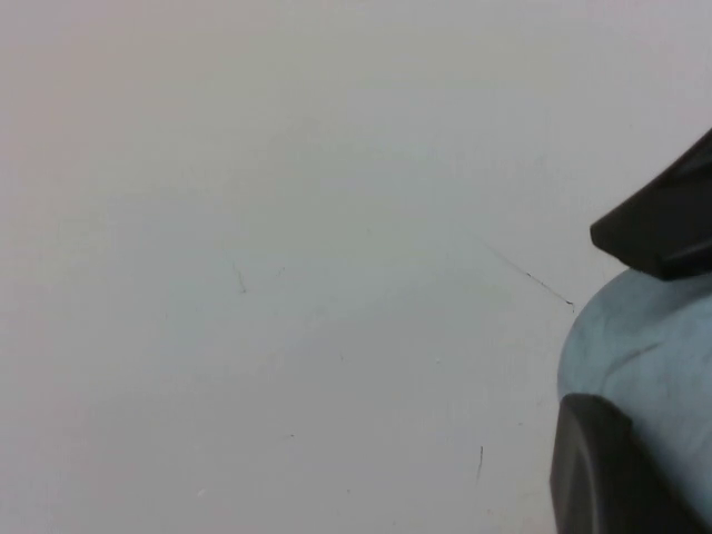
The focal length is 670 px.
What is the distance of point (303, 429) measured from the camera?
49.2 centimetres

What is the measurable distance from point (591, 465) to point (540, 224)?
37.4cm

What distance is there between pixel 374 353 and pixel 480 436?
0.404 ft

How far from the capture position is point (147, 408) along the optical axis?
45.1 centimetres

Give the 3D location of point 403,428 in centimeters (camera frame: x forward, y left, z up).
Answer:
(51.0, -3.4, -11.7)

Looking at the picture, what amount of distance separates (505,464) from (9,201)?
1.320ft

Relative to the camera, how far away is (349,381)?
0.483m

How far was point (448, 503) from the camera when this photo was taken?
1.765 feet

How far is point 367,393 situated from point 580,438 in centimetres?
39.5

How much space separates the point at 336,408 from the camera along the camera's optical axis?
493 millimetres

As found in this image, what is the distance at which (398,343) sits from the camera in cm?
46.9

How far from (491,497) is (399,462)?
87 millimetres

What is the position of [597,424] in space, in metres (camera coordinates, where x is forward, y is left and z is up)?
(0.100, -0.035, -0.022)

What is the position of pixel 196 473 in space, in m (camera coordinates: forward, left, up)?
(0.468, 0.112, -0.138)

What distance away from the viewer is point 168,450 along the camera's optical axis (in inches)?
18.08

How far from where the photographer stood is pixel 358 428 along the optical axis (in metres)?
0.503

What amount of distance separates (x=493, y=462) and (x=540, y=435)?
42mm

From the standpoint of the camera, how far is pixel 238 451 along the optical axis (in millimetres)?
479
